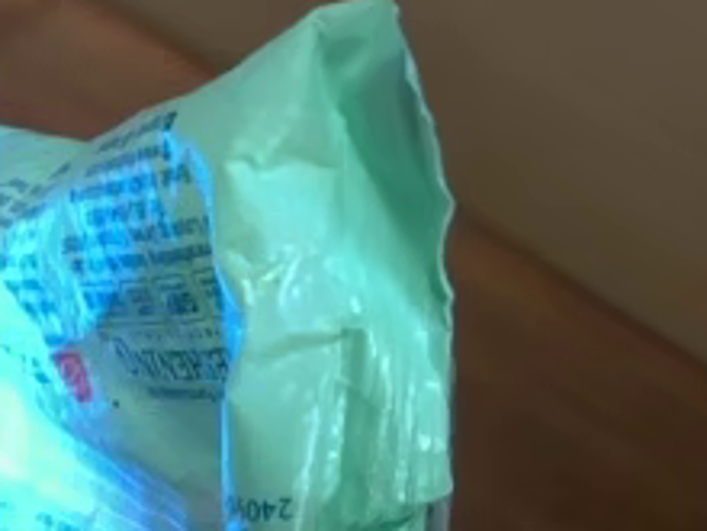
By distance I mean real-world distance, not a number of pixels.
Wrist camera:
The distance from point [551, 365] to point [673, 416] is 8.5 centimetres.
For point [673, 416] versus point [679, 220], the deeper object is point [673, 416].
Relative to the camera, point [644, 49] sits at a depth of 31.7 centimetres.
